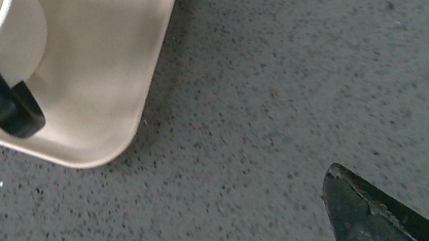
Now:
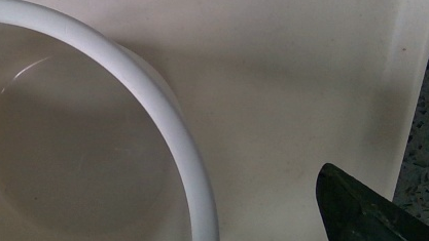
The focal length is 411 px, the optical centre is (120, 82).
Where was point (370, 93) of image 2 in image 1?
[153, 22]
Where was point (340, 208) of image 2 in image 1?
on the gripper
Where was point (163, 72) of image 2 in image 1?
[39, 2]
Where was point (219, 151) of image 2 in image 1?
[65, 48]
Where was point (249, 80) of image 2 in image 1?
[87, 10]
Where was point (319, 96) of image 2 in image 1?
[125, 21]
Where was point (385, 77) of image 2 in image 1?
[160, 13]
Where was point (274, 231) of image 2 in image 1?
[92, 97]
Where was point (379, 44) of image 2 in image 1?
out of view
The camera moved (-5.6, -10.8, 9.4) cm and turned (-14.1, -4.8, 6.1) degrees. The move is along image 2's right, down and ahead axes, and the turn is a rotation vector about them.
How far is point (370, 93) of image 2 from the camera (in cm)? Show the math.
In image 1: (153, 22)
Lens distortion: small
Corrected for the turn = (153, 22) rotated by (14.1, 4.8, -6.1) degrees = (179, -94)
Parallax in x = 179 − 370 = -191 px
Pixels from centre = 179 − 120 = 59 px
Depth = (focal length × move right − pixels from centre × move ahead) / parallax = (411 × (-5.6) − 59 × 9.4) / (-191) = (-2301.6 − 554.6) / (-191) = -2856.2 / (-191) = 15.0 cm
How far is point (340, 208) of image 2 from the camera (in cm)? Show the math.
In image 1: it moves with the camera, so can't triangulate
Estimated depth ≈ 9.0 cm
